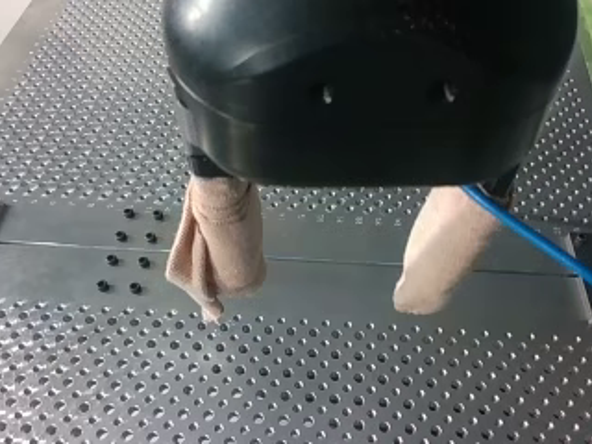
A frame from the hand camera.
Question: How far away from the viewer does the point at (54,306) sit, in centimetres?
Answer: 51.4 centimetres

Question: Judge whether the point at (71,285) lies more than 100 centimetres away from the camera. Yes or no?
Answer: no

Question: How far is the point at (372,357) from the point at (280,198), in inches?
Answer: 8.1 inches

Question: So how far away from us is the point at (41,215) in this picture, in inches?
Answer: 23.0 inches

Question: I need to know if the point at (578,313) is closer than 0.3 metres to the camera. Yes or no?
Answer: no

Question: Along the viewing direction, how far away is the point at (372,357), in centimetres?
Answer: 48.1 centimetres

